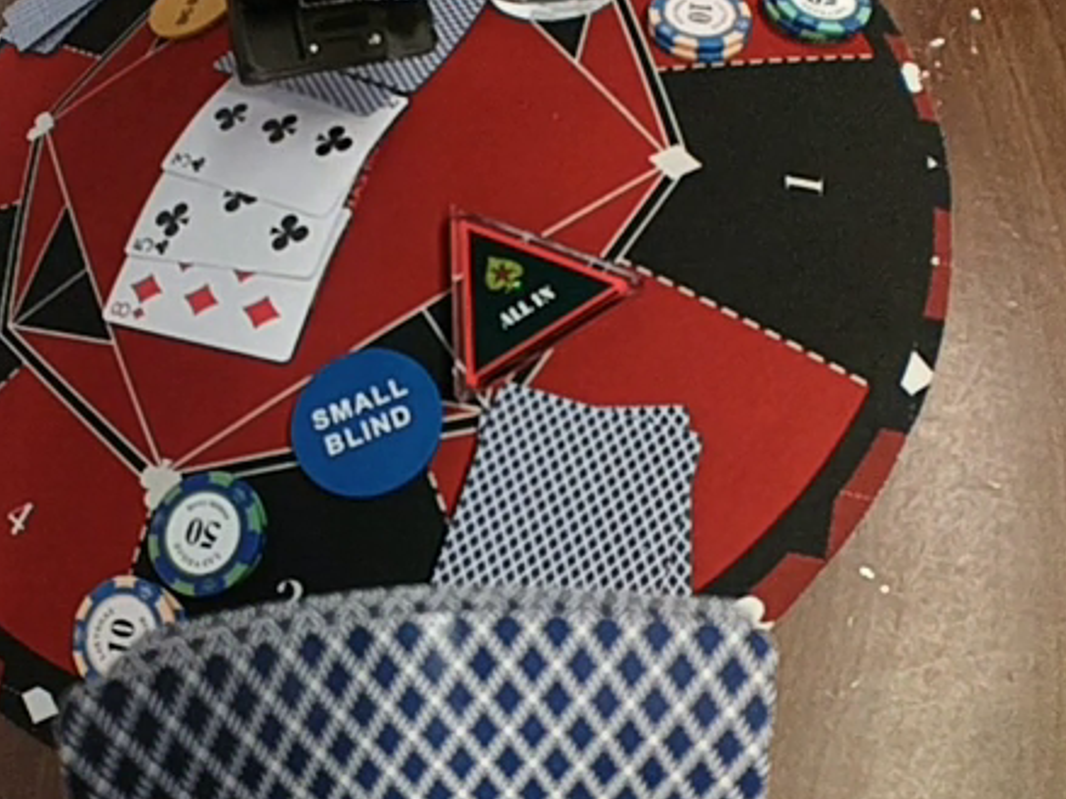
(1) Find the depth of the chip at (210,525).
(A) 1.117 m
(B) 0.524 m
(C) 0.246 m
(D) 2.379 m
Solution: C
(2) Find the depth of the blue button.
(A) 0.251 m
(B) 0.066 m
(C) 0.129 m
(D) 0.034 m
Solution: A
(3) How far is the chip at (210,525) from the blue button at (370,411)?
(A) 0.129 m
(B) 0.014 m
(C) 0.061 m
(D) 0.029 m
Solution: C
(4) More than 0.09 m wide: is that true of the blue button?
(A) No
(B) Yes
Solution: A
